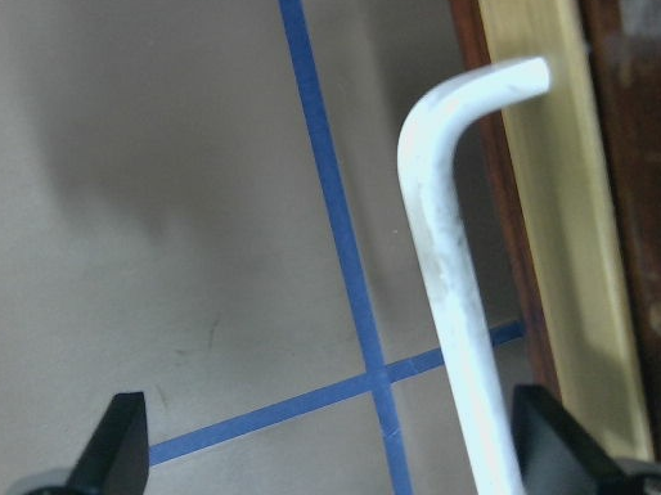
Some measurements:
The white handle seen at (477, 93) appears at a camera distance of 5.6 in.
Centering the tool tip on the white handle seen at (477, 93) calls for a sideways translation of 1.4 in to the right.
